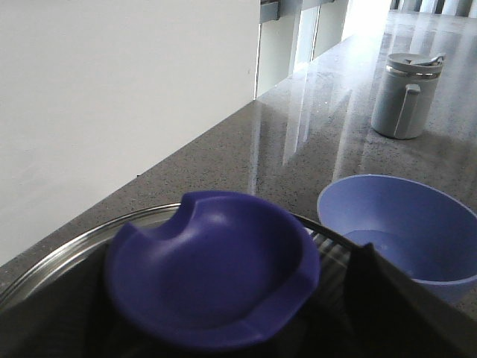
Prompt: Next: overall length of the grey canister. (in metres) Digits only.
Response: 0.14

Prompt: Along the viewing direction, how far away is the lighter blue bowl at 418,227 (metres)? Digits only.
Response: 0.38

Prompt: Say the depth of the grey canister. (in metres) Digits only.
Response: 0.57

